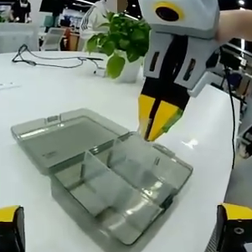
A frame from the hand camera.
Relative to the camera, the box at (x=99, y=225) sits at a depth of 6.9 inches.
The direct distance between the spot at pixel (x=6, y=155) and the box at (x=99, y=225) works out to 6.7 inches.
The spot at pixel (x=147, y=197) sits 9.1 inches from the camera.
